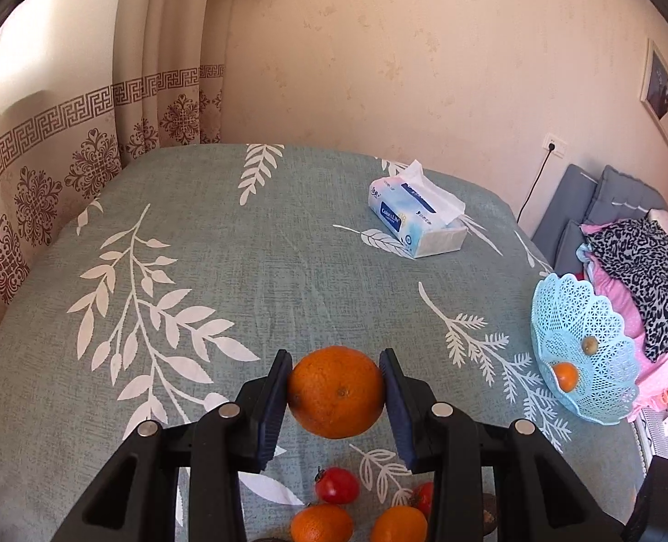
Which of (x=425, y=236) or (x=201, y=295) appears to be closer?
(x=201, y=295)

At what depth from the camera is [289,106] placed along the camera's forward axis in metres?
0.939

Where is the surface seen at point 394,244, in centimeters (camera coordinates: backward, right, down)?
(-36.2, 7.9, -3.5)

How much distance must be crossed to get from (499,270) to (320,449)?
0.346 meters

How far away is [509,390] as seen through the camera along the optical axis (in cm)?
23.1

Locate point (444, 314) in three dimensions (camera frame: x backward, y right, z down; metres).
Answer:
(-0.290, 0.120, 0.046)

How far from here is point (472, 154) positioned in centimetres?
108.5

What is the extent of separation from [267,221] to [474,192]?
1.349 ft

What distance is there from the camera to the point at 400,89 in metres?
0.905

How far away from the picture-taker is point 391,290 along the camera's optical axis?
0.301m

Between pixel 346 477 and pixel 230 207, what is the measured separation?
0.338 meters

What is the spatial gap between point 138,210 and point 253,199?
17.0 cm

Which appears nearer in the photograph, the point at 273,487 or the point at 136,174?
the point at 273,487

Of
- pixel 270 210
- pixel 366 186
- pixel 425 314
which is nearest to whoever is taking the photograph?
pixel 425 314

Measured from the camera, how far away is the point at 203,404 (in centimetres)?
18.1

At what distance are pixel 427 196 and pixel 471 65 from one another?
959mm

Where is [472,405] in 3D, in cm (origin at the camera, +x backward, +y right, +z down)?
(-21.6, 12.9, 12.3)

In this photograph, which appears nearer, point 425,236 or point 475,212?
point 425,236

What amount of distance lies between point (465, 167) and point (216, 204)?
1.148 metres

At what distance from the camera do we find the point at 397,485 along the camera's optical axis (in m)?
0.160

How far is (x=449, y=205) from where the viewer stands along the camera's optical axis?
337 millimetres

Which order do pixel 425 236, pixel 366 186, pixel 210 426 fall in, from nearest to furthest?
1. pixel 210 426
2. pixel 425 236
3. pixel 366 186

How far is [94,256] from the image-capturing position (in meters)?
0.244
